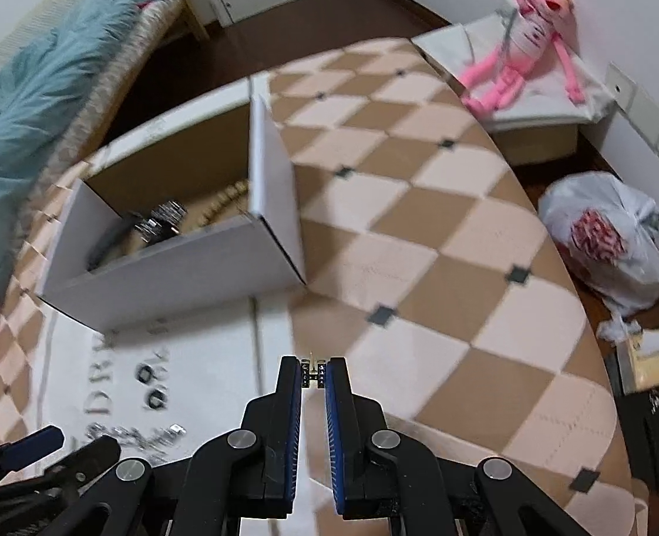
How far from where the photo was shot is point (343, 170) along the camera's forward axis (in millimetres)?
269

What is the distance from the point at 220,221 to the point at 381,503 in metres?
0.25

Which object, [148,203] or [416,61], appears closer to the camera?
[148,203]

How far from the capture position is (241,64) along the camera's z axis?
147.7cm

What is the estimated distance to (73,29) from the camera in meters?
0.93

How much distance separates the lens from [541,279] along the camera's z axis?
18.4 cm

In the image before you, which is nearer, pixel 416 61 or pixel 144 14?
pixel 416 61

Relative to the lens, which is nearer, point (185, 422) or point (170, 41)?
point (185, 422)

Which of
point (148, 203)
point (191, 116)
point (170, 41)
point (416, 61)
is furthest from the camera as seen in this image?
point (170, 41)

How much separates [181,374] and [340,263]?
0.13 m

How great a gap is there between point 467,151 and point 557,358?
161 mm

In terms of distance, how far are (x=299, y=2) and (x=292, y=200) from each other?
2.29 meters

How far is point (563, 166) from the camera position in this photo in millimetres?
708

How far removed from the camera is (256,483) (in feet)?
0.22

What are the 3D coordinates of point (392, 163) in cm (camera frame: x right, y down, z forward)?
(4.7, -7.8, 26.0)

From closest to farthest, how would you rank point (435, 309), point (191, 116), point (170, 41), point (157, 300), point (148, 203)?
1. point (435, 309)
2. point (157, 300)
3. point (148, 203)
4. point (191, 116)
5. point (170, 41)

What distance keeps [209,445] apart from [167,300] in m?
0.17

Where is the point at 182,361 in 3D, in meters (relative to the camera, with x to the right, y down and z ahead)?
(-0.096, 0.061, 0.219)

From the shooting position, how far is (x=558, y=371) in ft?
0.51

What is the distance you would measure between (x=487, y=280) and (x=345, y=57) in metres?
0.32

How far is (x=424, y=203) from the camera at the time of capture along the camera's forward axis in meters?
0.23

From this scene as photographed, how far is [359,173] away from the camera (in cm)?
26.4

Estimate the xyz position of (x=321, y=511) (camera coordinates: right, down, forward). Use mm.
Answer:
(-3, 122, 153)
